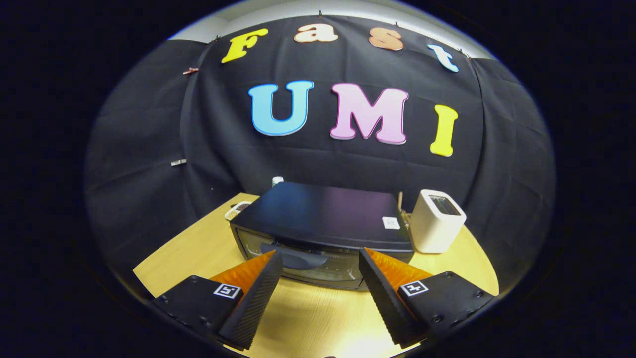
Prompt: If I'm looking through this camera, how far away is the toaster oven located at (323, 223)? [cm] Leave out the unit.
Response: 26.9

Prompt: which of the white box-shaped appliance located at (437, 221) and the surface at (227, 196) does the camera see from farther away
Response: surface at (227, 196)

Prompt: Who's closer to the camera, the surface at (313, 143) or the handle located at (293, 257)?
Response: handle located at (293, 257)

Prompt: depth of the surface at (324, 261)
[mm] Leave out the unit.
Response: 227

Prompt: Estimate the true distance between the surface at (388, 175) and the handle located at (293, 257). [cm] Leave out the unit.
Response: 66.2

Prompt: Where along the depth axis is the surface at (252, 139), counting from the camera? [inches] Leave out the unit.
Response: 29.8

